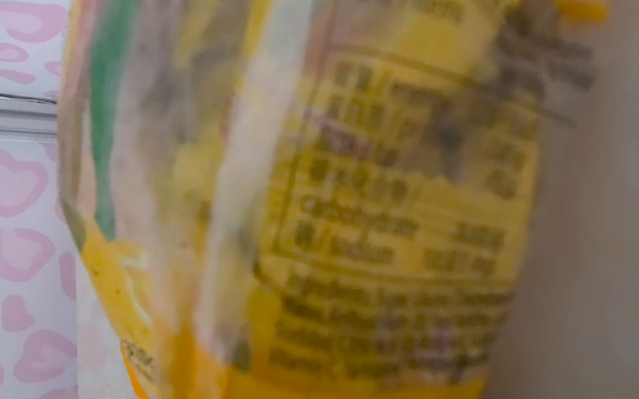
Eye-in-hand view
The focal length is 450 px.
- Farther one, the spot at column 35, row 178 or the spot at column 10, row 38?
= spot at column 35, row 178
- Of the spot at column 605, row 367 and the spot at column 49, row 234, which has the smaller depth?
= spot at column 605, row 367
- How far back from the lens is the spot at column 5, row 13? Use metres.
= 0.320
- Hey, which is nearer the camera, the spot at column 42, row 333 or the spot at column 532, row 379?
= spot at column 532, row 379
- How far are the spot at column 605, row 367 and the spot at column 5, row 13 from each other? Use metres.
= 0.403
